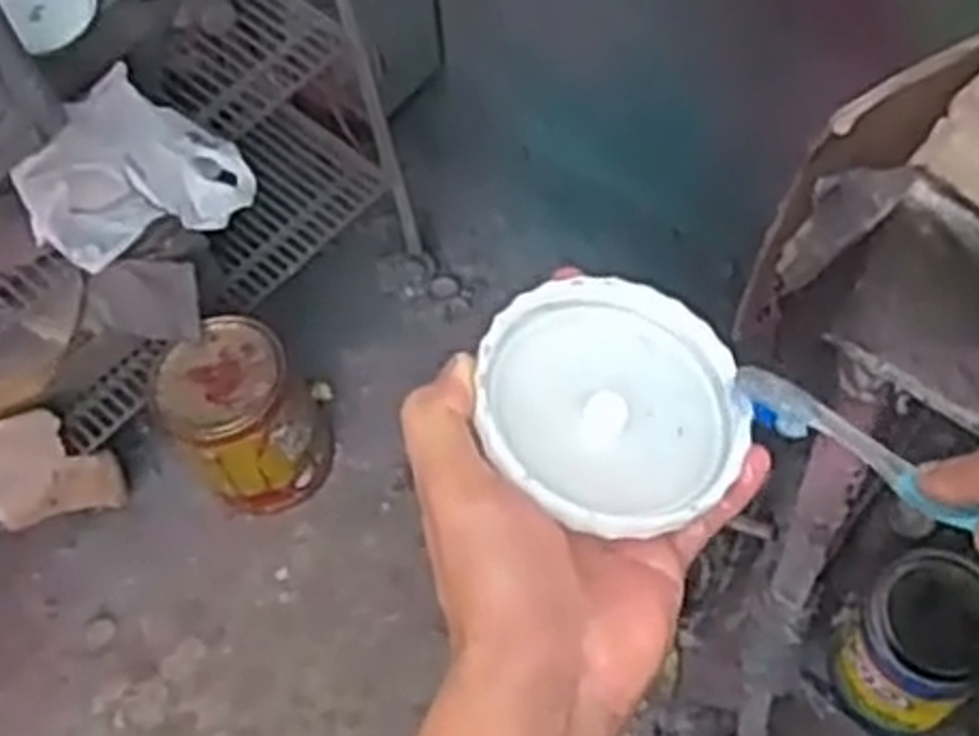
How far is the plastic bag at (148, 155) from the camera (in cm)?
130.9
